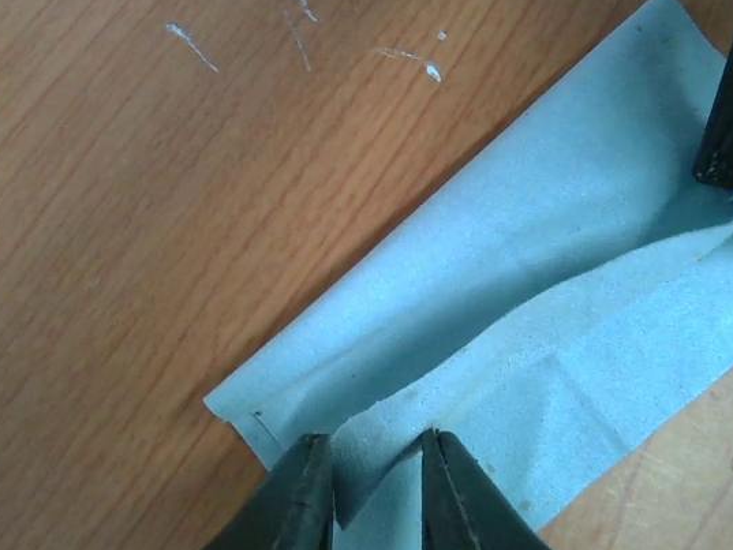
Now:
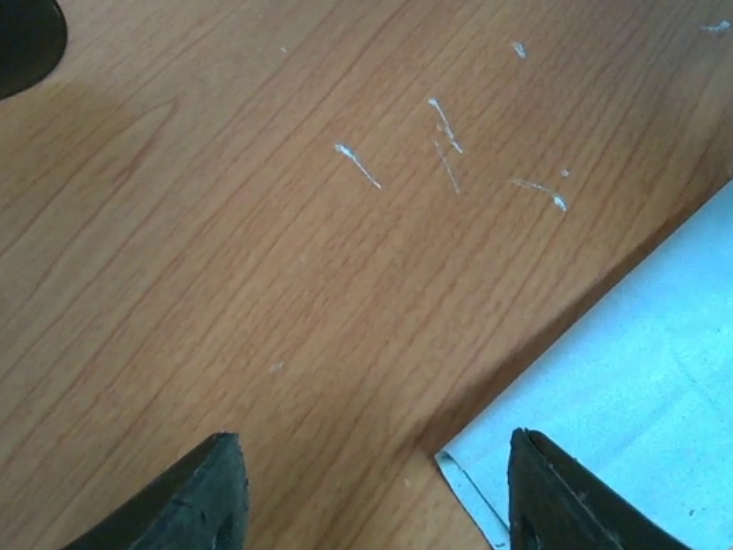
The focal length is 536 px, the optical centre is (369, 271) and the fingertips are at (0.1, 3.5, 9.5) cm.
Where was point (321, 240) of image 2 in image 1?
[146, 137]
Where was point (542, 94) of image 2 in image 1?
out of view
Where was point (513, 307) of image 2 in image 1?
[370, 200]
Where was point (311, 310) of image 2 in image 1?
[133, 217]
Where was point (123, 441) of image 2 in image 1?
out of view
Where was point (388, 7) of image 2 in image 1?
out of view
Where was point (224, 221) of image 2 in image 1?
[37, 122]
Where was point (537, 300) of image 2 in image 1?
[399, 190]
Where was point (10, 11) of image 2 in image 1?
out of view
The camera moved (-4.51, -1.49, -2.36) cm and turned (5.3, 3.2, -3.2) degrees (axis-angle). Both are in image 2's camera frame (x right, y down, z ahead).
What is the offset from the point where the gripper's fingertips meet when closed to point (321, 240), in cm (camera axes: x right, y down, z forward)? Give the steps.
In image 1: (146, 137)
Lens distortion: small
With the camera's turn undone = (146, 137) rotated by (-5.3, -3.2, 3.2) degrees = (121, 173)
Shift in x = 121 - 321 = -200 px
Pixels from centre = 121 - 369 = -248 px
Depth = (focal length * move right - pixels from centre * move ahead) / shift = (536 * (-4.51) - (-248) * (-2.36)) / (-200) = (-2417.36 - 585.28) / (-200) = -3002.64 / (-200) = 15.0 cm
Right of the camera = (x - centre x) * depth / focal length = (321 - 369) * 15.0 / 536 = -1.3 cm
Down from the camera = (y - centre y) * depth / focal length = (240 - 271) * 15.0 / 536 = -0.9 cm
Offset = (right, down, depth) - fingertips = (-1.3, -0.9, 15.0) - (0.1, 3.5, 9.5) = (-1.4, -4.4, 5.5) cm
Would closing now pinch that exact spot? no
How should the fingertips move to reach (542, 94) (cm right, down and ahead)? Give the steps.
In image 1: out of view, so can't triangulate
Depth by eye: about 16.6 cm
Right of the camera = (x - centre x) * depth / focal length = (542 - 369) * 16.6 / 536 = 5.4 cm
Down from the camera = (y - centre y) * depth / focal length = (94 - 271) * 16.6 / 536 = -5.5 cm
Offset = (right, down, depth) - fingertips = (5.4, -5.5, 16.6) - (0.1, 3.5, 9.5) = (5.3, -9.0, 7.1) cm
Would closing now pinch that exact spot? no
